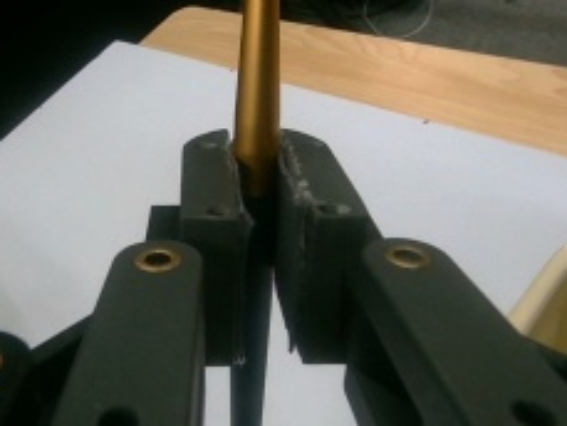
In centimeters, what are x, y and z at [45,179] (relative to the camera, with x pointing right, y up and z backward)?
(-22.6, 3.2, -48.5)

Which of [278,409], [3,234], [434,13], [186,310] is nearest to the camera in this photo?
[186,310]

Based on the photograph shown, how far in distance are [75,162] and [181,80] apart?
132 millimetres

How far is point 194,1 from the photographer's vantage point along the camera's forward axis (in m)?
1.401

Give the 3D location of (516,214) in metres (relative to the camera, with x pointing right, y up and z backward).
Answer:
(0.135, 0.000, -0.337)

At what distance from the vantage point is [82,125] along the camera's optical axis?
0.524m

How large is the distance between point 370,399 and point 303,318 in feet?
0.053

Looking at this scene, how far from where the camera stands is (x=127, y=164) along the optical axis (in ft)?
1.522

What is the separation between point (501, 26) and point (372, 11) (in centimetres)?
38.1

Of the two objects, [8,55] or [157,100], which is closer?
[157,100]

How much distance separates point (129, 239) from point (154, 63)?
9.30 inches

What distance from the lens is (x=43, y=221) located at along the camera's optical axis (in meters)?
0.449

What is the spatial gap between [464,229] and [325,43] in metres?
0.268

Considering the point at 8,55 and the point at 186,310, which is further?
the point at 8,55

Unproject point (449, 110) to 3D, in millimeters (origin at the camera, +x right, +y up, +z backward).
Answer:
(126, 80, -433)

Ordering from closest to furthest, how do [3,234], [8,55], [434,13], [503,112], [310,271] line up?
[310,271]
[503,112]
[3,234]
[8,55]
[434,13]

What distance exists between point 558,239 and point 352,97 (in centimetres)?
20.9

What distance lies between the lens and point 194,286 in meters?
0.070

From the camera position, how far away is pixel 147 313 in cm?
6.4

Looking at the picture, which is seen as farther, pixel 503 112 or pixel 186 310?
pixel 503 112

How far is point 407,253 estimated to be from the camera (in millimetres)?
81

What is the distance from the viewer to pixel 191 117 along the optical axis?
0.479 metres

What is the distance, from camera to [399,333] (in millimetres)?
68
